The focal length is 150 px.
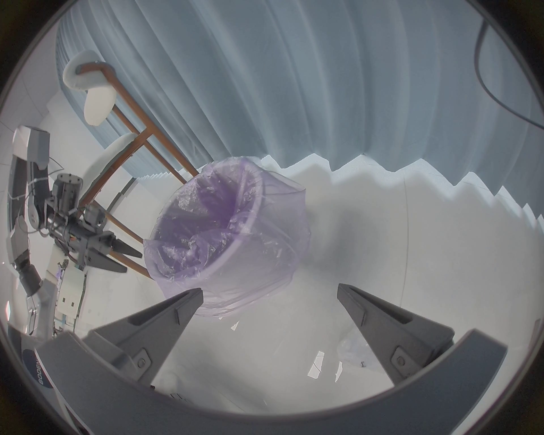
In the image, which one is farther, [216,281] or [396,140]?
[396,140]

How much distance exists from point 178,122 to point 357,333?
0.92m

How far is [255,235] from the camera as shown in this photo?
14.8cm

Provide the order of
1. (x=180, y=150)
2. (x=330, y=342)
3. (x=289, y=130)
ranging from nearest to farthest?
(x=330, y=342), (x=289, y=130), (x=180, y=150)

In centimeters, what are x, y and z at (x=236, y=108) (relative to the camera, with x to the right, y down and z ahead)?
(-12.4, -39.0, 44.2)

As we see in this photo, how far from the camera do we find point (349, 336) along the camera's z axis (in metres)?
0.21

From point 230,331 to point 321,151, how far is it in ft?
2.07

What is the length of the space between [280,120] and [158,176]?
1.57 metres

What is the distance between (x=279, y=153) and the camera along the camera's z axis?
1.636 ft

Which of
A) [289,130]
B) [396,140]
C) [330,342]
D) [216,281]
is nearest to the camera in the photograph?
[216,281]

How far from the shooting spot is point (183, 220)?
26.2 centimetres

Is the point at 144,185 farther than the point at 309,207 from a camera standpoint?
Yes

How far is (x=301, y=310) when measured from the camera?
28.1 cm

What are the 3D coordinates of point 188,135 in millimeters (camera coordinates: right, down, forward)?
(-389, -386, 576)

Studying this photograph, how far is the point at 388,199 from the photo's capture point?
34.2 centimetres

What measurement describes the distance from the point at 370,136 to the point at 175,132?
0.86m

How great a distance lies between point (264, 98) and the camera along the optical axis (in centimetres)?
34.0

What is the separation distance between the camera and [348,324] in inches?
8.88

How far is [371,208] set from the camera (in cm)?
35.1

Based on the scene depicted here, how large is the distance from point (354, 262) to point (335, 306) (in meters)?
0.11

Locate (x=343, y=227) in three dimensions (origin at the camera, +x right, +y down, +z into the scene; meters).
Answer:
(0.186, 0.026, 0.356)

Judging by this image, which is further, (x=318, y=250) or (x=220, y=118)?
(x=220, y=118)

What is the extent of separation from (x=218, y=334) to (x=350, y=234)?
16.84 inches
